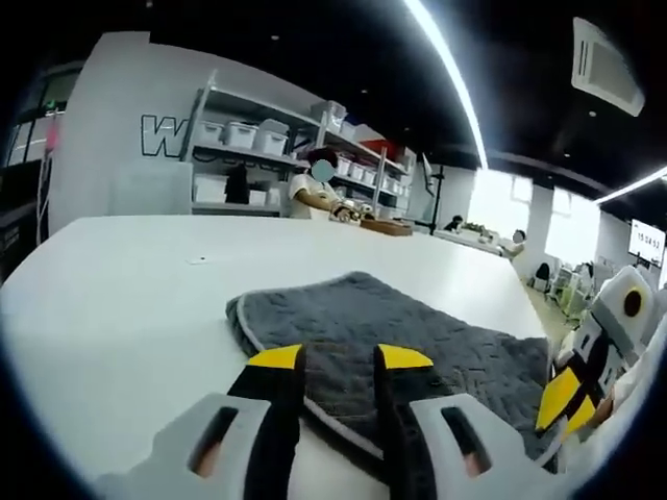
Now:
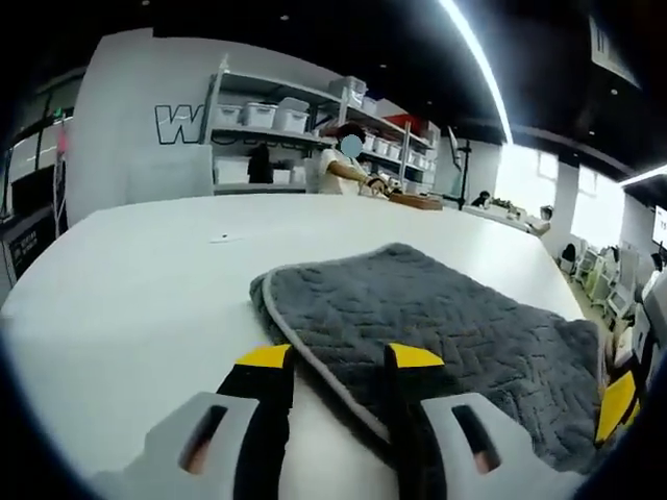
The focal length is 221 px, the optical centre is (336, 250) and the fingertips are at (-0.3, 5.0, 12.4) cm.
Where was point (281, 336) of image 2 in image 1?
[253, 349]
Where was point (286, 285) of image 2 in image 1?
[256, 307]
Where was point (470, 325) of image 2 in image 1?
[414, 344]
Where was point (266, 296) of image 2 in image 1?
[240, 315]
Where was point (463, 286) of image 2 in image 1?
[414, 311]
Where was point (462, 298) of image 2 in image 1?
[412, 321]
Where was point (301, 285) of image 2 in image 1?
[269, 307]
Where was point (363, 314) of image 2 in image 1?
[318, 332]
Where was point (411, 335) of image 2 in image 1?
[359, 351]
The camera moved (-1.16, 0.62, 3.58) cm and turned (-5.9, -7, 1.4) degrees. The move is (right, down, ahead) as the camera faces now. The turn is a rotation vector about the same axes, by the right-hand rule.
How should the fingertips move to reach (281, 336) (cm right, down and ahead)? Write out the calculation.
Match in image 1: (253, 349)
Lens distortion: too large to triangulate
Estimated depth ~ 14.4 cm
Right of the camera ~ -3.9 cm
Down from the camera ~ 6.1 cm
Offset = (right, down, depth) - fingertips = (-3.9, 6.1, 14.4) - (-0.3, 5.0, 12.4) = (-3.6, 1.1, 2.0) cm
Would closing now pinch that exact spot? no
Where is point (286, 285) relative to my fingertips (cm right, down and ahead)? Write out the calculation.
Match in image 1: (256, 307)
Lens distortion: small
Corrected for the turn = (256, 307) rotated by (5.9, 7, -1.4) degrees = (288, 283)
Shift in x = 288 - 286 = 2 px, too small to triangulate
Estimated depth ~ 19.3 cm
Right of the camera ~ -4.5 cm
Down from the camera ~ 3.2 cm
Offset = (right, down, depth) - fingertips = (-4.5, 3.2, 19.3) - (-0.3, 5.0, 12.4) = (-4.2, -1.8, 6.9) cm
Would closing now pinch that exact spot? no
